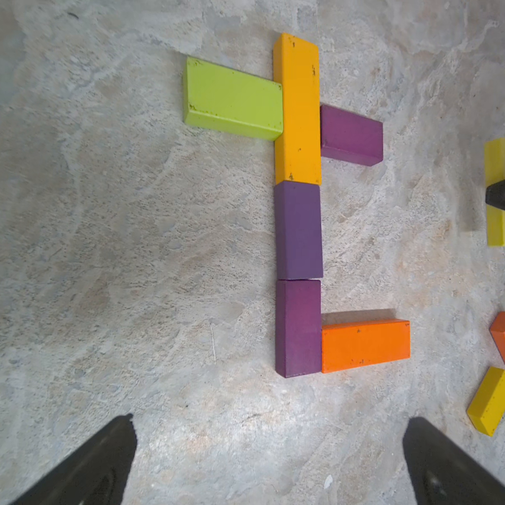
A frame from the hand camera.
the rectangular yellow block @ 295,55 separation from fingertips: 202 millimeters
the purple rectangular block @ 298,225 separation from fingertips: 119 millimeters
the orange block @ 360,343 separation from fingertips: 129 millimeters
the dark purple block @ 352,135 separation from fingertips: 187 millimeters
